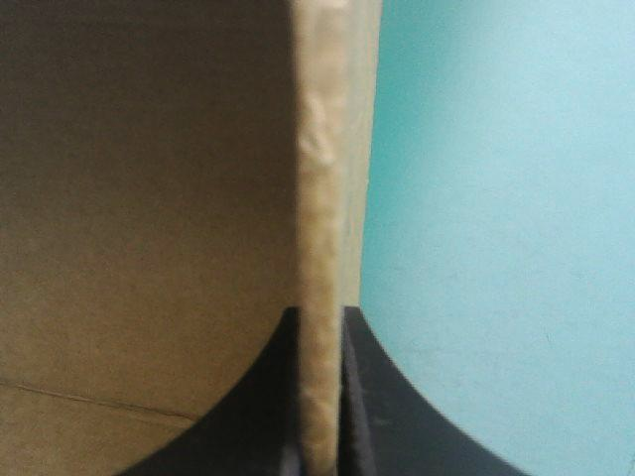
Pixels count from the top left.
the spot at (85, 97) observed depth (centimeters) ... 17.0
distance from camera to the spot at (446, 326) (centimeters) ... 22.9
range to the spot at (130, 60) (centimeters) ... 16.6
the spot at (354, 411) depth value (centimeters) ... 7.7
